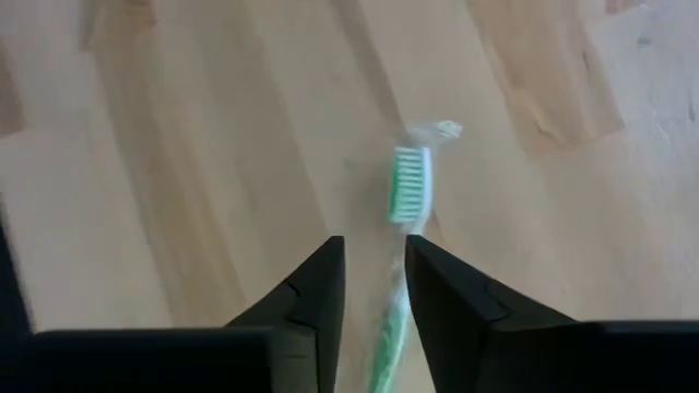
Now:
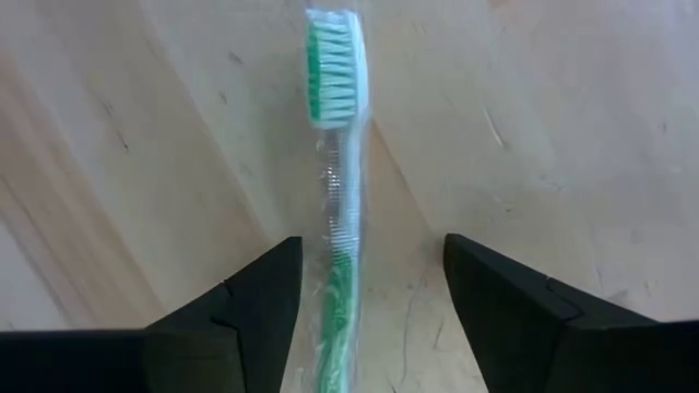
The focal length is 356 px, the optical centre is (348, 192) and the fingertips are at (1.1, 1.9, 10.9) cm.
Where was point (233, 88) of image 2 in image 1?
[342, 183]
